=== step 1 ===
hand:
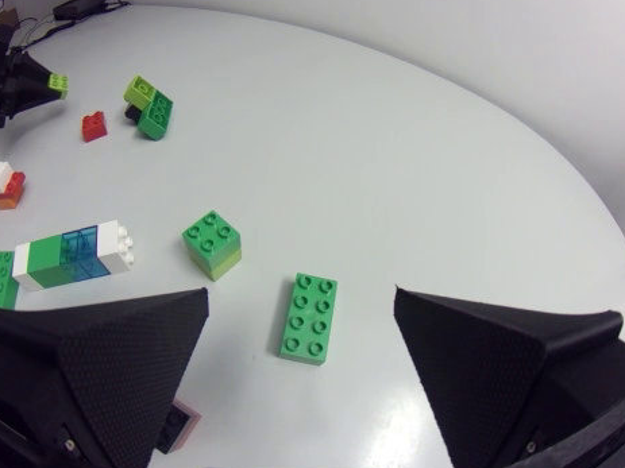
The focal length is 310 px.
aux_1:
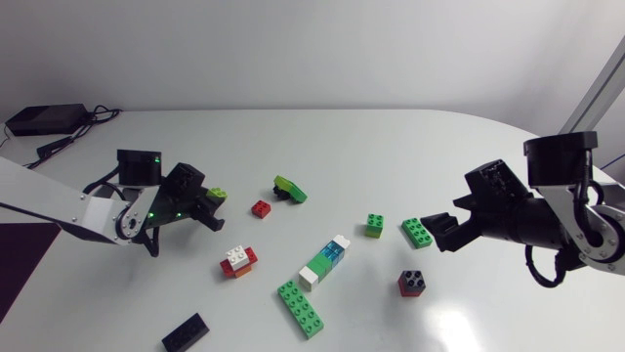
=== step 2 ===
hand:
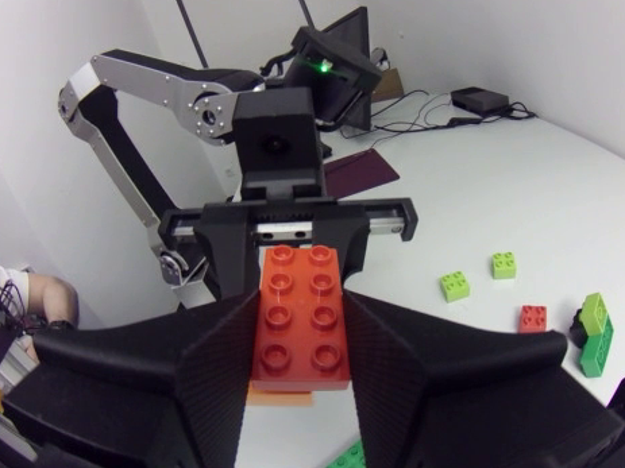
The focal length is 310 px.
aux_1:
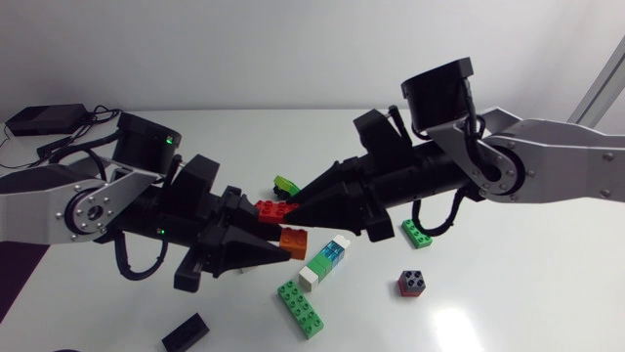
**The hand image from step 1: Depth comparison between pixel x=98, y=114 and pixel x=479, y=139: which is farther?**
Pixel x=479, y=139.

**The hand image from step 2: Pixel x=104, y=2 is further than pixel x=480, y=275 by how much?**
Roughly 0.967 m.

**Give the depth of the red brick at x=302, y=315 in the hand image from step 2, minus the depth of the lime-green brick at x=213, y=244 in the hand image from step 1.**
-0.097 m.

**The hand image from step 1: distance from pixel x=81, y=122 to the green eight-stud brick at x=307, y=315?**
Roughly 0.394 m.

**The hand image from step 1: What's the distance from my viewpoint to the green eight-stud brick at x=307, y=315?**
Roughly 0.211 m.

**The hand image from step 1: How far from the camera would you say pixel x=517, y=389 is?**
Roughly 0.047 m.

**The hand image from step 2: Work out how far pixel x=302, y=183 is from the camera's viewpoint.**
Roughly 0.174 m.

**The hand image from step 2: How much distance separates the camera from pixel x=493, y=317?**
Roughly 0.311 m.

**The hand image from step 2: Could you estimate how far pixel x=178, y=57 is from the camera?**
Roughly 2.200 m.

